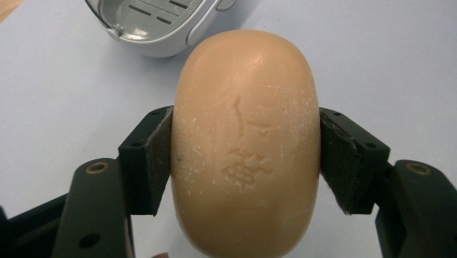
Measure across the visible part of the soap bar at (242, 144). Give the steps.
Actual span ≈ 5.4 cm
Edge pixels: (171, 144), (319, 144)
Span in pixels = 319 - 171 = 148 px
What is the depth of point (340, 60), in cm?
20.4
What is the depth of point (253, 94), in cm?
7.6
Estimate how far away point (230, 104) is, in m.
0.076
